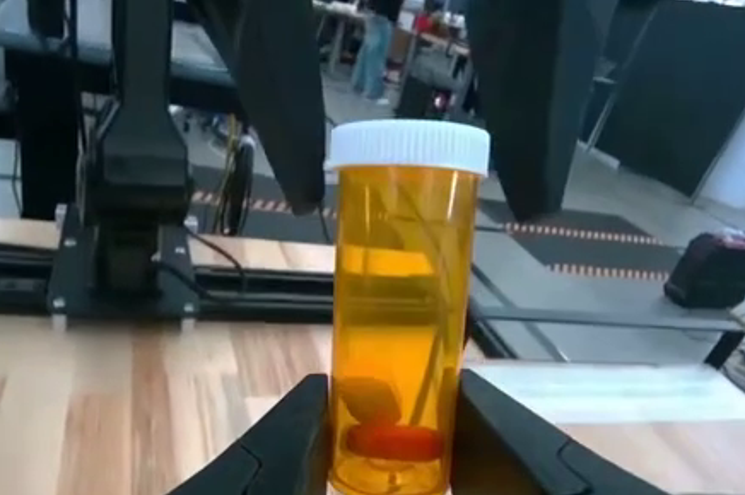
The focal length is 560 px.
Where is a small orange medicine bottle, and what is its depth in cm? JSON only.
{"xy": [412, 164], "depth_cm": 8.6}
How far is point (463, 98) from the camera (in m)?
4.51
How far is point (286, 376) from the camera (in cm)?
48.7
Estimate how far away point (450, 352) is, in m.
0.09
